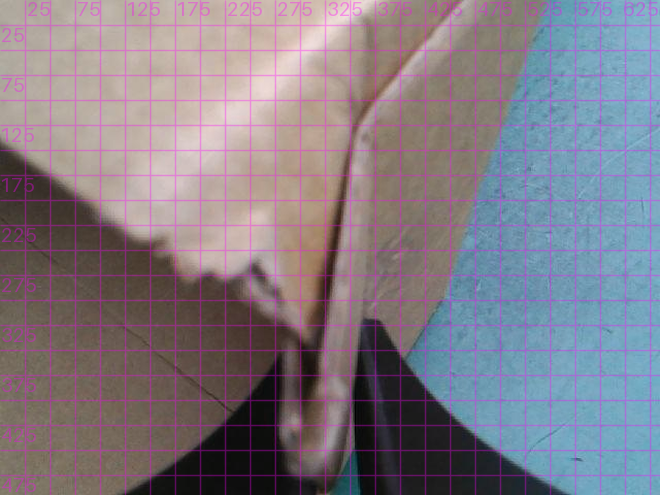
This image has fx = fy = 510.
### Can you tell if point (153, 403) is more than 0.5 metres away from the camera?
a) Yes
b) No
b)

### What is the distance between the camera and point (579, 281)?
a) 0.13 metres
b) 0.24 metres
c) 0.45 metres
b)

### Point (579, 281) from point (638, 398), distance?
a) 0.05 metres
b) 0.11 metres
a)

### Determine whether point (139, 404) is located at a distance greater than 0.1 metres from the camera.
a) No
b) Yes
b)

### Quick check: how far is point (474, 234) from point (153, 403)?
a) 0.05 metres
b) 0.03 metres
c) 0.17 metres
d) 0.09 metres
c)

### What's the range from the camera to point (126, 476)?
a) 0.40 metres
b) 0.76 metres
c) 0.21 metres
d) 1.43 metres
c)

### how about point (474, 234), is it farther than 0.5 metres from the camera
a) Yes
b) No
b)

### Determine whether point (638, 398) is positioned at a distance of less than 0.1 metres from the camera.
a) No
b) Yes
a)

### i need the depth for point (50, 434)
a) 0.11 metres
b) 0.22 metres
b)

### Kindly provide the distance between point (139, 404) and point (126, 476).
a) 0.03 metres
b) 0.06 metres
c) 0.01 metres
a)

